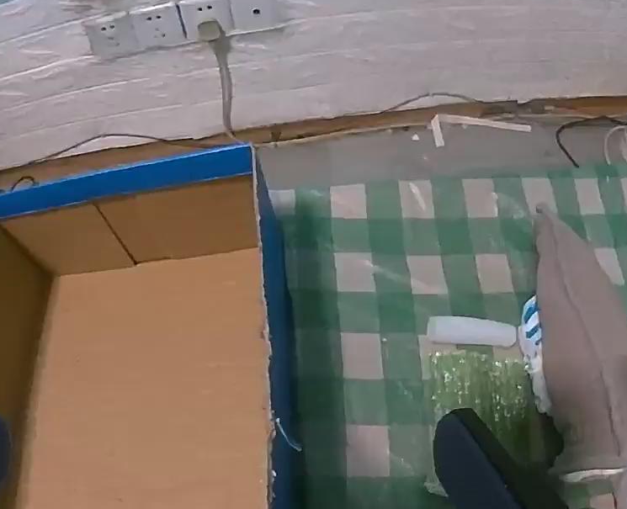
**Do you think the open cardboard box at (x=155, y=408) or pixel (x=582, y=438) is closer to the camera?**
pixel (x=582, y=438)

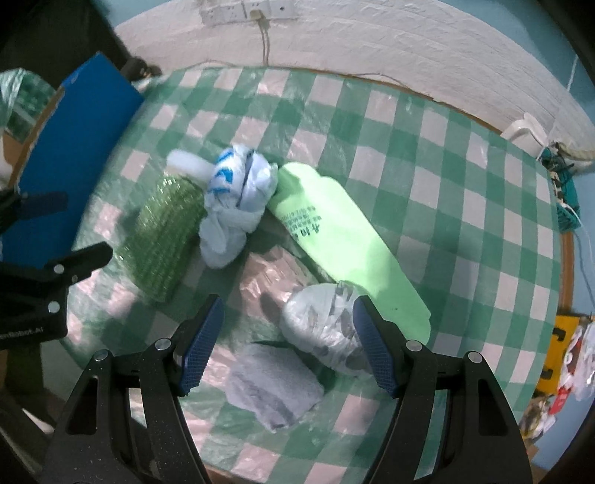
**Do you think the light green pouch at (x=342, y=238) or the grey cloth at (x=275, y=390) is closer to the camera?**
grey cloth

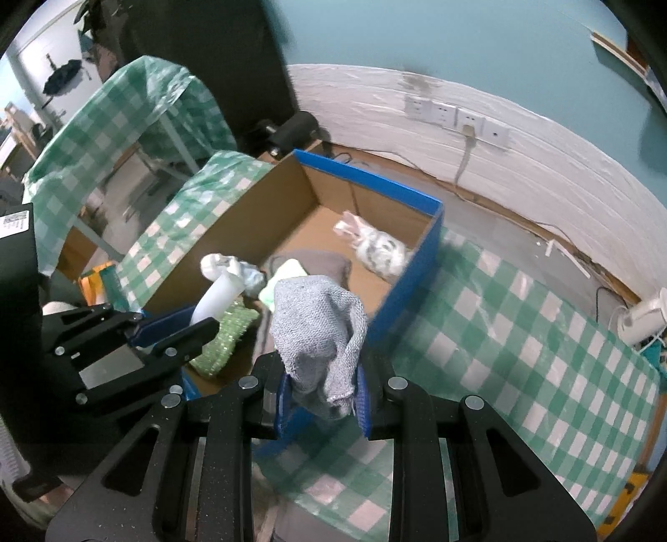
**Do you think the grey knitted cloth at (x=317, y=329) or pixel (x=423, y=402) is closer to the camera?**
pixel (x=423, y=402)

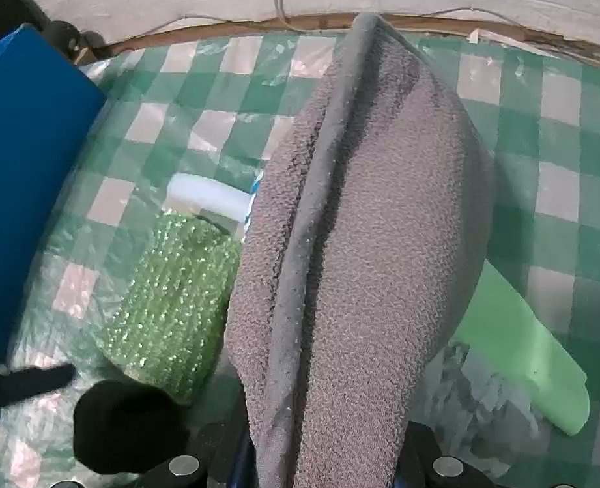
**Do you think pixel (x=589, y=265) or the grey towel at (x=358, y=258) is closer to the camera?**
grey towel at (x=358, y=258)

